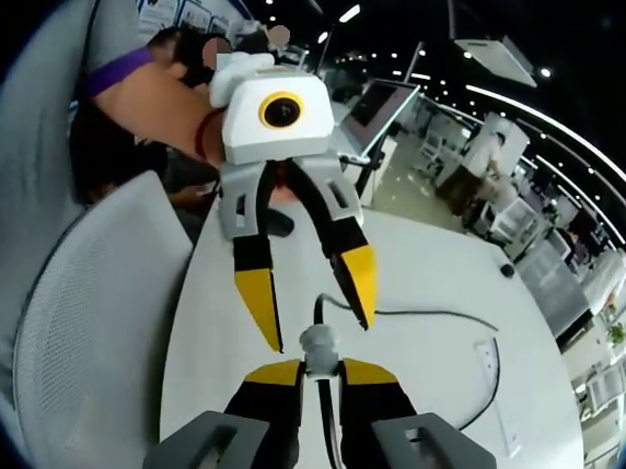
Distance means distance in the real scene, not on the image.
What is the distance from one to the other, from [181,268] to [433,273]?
0.565m

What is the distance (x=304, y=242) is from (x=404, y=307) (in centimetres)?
24.4

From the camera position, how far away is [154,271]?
0.287m

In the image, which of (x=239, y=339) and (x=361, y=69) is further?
(x=361, y=69)

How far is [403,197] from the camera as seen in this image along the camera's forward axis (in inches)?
116.11

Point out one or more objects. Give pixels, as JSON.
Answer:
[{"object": "cable gland", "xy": [320, 350]}]

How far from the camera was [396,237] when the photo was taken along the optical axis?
23.83 inches

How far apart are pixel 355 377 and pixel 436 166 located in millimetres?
4772

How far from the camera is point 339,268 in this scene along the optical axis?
0.466 ft

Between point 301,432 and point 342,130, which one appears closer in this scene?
point 301,432

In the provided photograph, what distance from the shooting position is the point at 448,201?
10.741ft

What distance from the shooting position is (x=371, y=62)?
12.608 ft

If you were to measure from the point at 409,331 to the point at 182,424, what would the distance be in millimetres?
392

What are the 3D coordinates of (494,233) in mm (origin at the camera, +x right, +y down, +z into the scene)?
(2101, -51, 2110)

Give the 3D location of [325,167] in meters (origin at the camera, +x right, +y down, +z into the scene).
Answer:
(0.009, -0.050, 0.169)

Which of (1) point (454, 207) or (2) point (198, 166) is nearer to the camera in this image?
(2) point (198, 166)

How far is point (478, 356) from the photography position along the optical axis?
354 mm

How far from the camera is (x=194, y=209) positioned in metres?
0.756
